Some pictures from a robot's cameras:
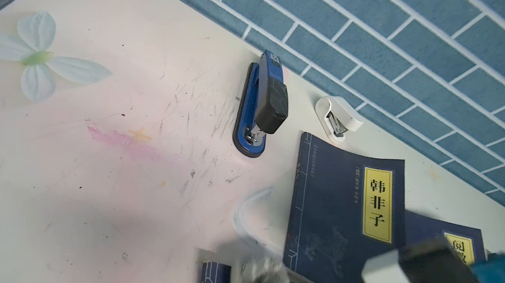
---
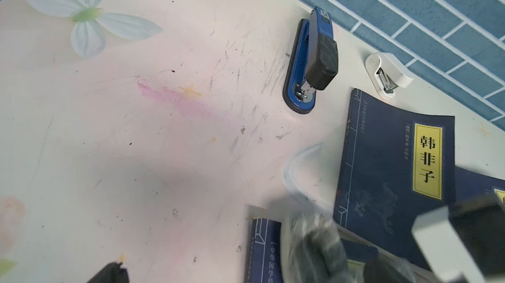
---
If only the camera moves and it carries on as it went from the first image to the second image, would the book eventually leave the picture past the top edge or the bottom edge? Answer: The top edge
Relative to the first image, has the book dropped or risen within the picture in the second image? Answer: Risen
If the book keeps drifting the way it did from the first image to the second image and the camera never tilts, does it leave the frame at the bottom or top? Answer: Top
